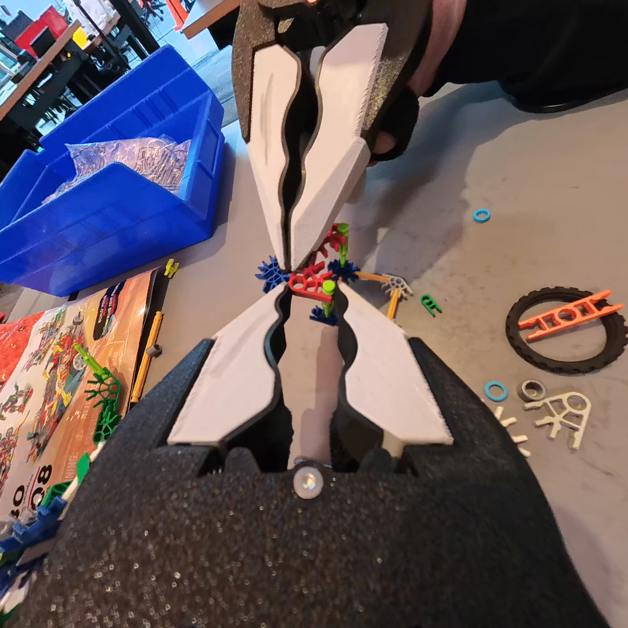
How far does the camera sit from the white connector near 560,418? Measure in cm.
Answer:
Approx. 11.6 centimetres
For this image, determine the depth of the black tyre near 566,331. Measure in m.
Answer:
Approx. 0.133 metres
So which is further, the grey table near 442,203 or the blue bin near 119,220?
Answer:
The blue bin
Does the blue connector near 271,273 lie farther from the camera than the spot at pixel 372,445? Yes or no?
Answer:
Yes
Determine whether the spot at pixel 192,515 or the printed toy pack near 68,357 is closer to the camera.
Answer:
The spot at pixel 192,515
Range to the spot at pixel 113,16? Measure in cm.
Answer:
Approx. 205.8 centimetres
